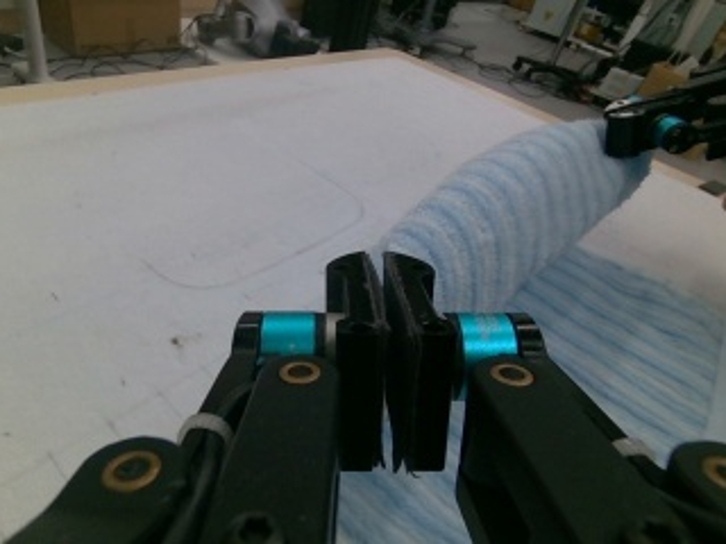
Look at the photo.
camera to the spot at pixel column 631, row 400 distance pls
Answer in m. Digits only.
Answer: 0.237
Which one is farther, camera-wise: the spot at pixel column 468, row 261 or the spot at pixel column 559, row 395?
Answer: spot at pixel column 468, row 261
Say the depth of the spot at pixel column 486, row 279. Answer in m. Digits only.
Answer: 0.190
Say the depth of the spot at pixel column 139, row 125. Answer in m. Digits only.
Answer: 0.336
